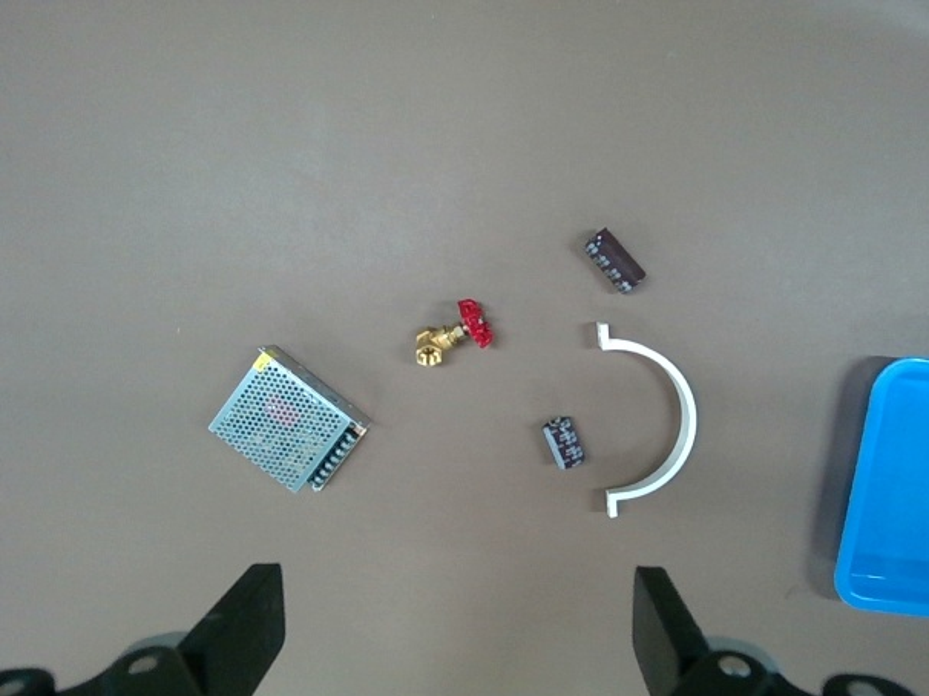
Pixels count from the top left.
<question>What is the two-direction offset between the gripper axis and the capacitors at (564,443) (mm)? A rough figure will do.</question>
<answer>right: 79 and down: 44</answer>
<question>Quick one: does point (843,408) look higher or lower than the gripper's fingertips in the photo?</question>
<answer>higher</answer>
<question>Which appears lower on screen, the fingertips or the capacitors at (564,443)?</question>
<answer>the fingertips</answer>
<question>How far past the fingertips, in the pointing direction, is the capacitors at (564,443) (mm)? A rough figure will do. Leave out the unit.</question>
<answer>426</answer>
